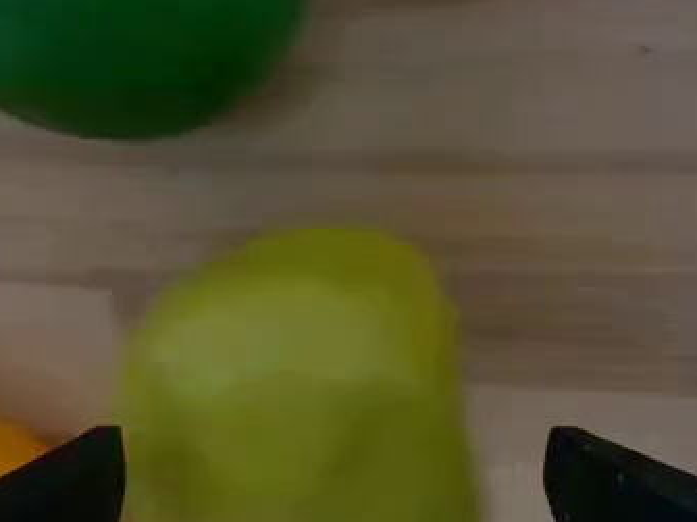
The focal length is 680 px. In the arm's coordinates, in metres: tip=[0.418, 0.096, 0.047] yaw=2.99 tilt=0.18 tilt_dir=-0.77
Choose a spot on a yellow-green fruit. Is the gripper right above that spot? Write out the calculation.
Yellow-green fruit: pixel (300, 421)
Going straight down, the gripper lands at: (345, 460)
Gap right in the picture ≈ -0.007 m
Gap up in the picture ≈ 0.007 m
Picture right, in the arm's axes = (cos(yaw), sin(yaw)) = (cos(2.99), sin(2.99)) = (-0.989, 0.151)
Picture up, in the arm's axes = (-sin(yaw), cos(yaw)) = (-0.151, -0.989)
Move = gap right · picture right + gap up · picture up = -0.007 · (-0.989, 0.151) + 0.007 · (-0.151, -0.989) = (0.006, -0.008) m
Goal = tip + move = (0.418, 0.096) + (0.006, -0.008) = (0.424, 0.088) m
Distance to move = √(0.006² + (-0.008)²) = 0.010 m
Lined up (within 0.02 m)? 0.010 < 0.02, so yes
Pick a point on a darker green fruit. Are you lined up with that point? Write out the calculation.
Darker green fruit: pixel (82, 38)
Going straight down, the gripper lands at: (345, 460)
Gap right in the picture ≈ -0.039 m
Gap up in the picture ≈ 0.065 m
Picture right, in the arm's axes = (cos(yaw), sin(yaw)) = (cos(2.99), sin(2.99)) = (-0.989, 0.151)
Picture up, in the arm's axes = (-sin(yaw), cos(yaw)) = (-0.151, -0.989)
Move = gap right · picture right + gap up · picture up = -0.039 · (-0.989, 0.151) + 0.065 · (-0.151, -0.989) = (0.029, -0.070) m
Goal = tip + move = (0.418, 0.096) + (0.029, -0.070) = (0.447, 0.026) m
Distance to move = √(0.029² + (-0.070)²) = 0.076 m
Lined up (within 0.02 m)? 0.076 ≥ 0.02, so no
